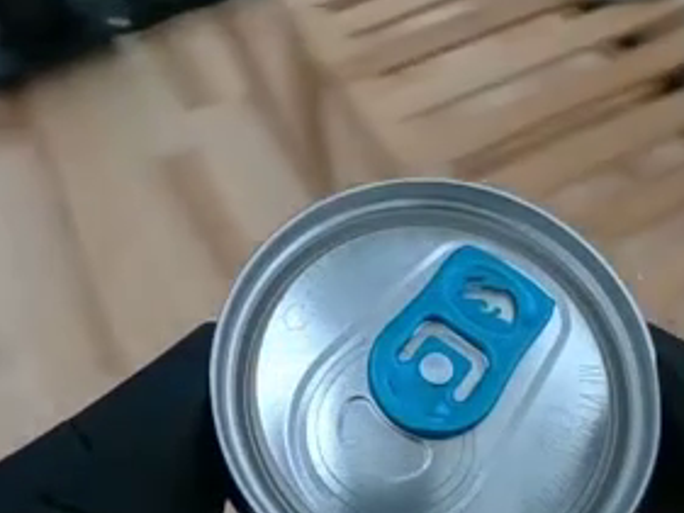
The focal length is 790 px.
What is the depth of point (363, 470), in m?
0.083
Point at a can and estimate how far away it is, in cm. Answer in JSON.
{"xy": [439, 407], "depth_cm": 8.5}
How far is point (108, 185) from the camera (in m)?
0.507
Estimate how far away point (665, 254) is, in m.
0.255
